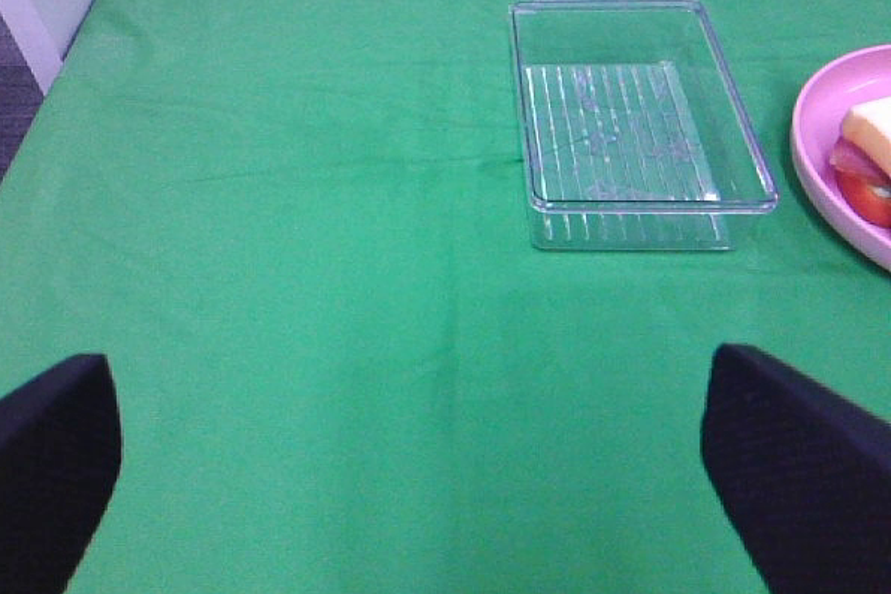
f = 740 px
1. how far sideways is the white bread slice from the tool tip
a) 28cm to the left b) 28cm to the right
b)
2. Question for the scene: gripper goes 70cm ahead in its facing direction — is the white bread slice still beyond it?
a) No b) Yes
a)
